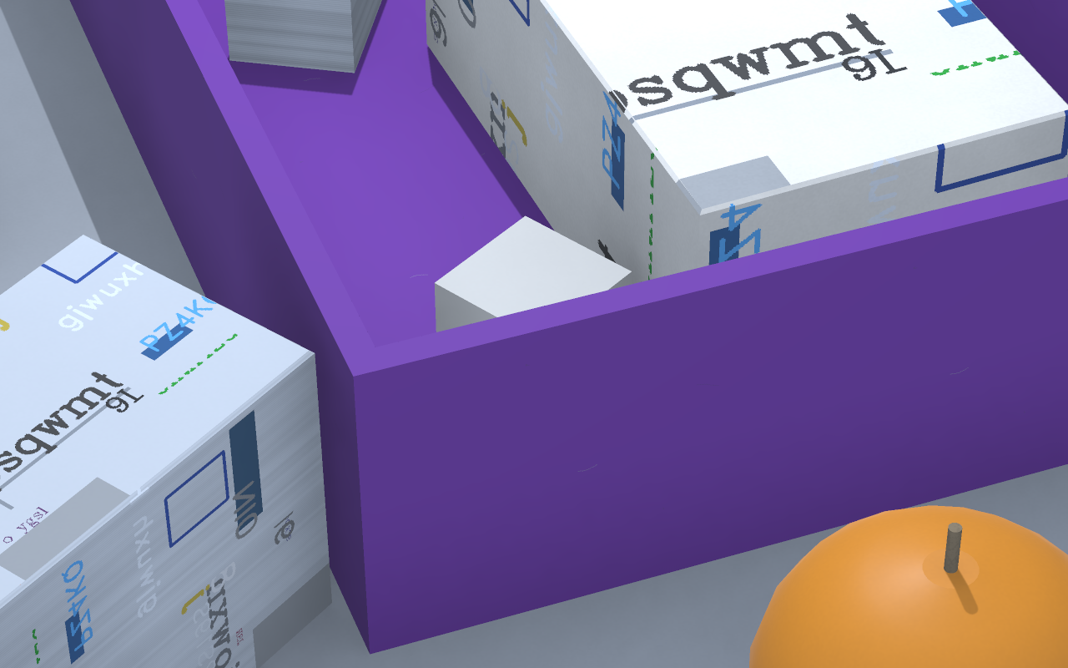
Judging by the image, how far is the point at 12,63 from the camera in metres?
0.796

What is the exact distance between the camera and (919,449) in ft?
2.167

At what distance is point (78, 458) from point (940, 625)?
16.0 centimetres

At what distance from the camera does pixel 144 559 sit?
0.585m

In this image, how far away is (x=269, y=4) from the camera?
2.551 feet

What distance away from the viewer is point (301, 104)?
0.777 metres

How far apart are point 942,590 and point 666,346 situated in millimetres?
84

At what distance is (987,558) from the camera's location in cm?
56.7

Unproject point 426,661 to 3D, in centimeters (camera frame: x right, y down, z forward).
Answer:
(-2.2, 6.6, 63.8)

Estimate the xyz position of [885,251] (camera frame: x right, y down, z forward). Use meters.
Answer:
(0.069, -0.016, 0.620)

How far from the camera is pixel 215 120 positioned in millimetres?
662

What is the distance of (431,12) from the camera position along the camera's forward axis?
78.3cm

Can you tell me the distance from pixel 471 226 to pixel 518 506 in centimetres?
12.7

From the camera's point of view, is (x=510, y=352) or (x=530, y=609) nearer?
(x=510, y=352)

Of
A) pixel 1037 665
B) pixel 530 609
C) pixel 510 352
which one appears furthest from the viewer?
pixel 530 609

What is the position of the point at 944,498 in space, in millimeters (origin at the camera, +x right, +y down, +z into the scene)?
(88, 35, 673)

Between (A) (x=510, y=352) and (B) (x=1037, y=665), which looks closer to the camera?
(B) (x=1037, y=665)

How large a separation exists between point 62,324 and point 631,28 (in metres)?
0.154

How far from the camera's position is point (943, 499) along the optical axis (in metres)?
0.673

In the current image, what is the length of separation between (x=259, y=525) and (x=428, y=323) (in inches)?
4.37

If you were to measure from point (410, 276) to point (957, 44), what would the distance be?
5.35 inches

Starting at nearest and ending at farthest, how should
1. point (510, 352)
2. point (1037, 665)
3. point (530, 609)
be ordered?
point (1037, 665)
point (510, 352)
point (530, 609)

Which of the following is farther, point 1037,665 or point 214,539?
point 214,539
